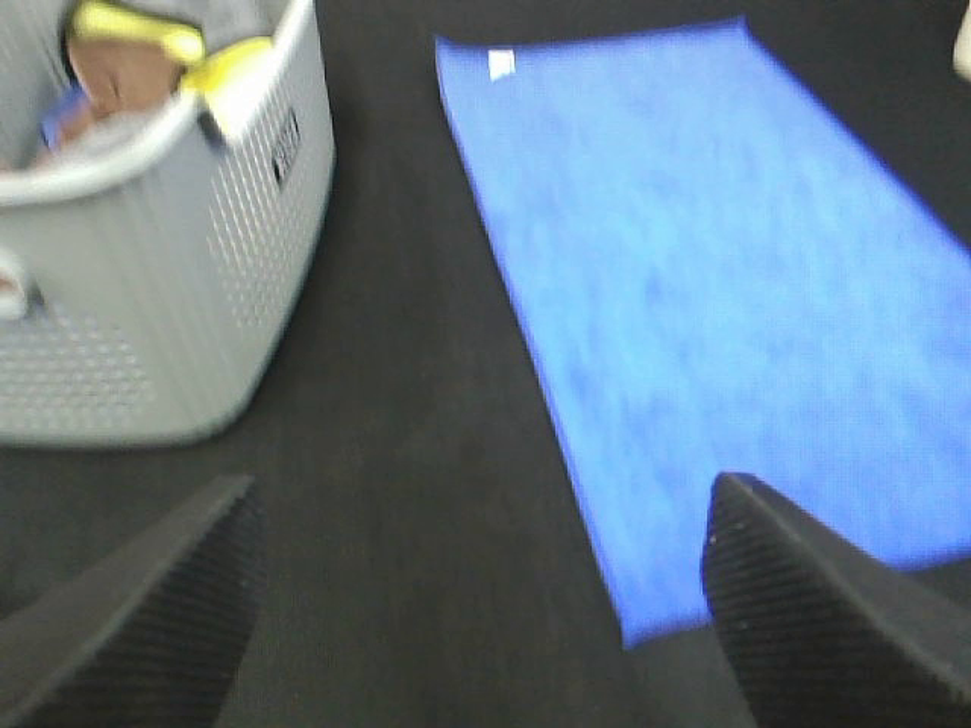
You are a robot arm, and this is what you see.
I'm aiming for the white container at (157, 258): left or right from here? -> left
Ignoring left-right and up-down, how far ahead of the fingers along the tool axis is the white container at (157, 258), in cm? Leave out the unit. -> 24.0
